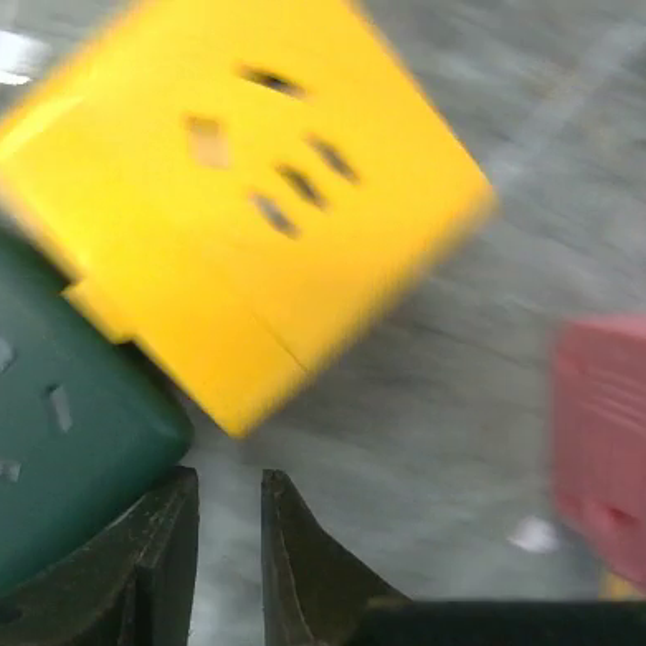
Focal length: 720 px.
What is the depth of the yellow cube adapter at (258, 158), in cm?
10.8
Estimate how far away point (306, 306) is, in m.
0.111
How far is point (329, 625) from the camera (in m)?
0.071
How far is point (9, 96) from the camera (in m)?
0.160
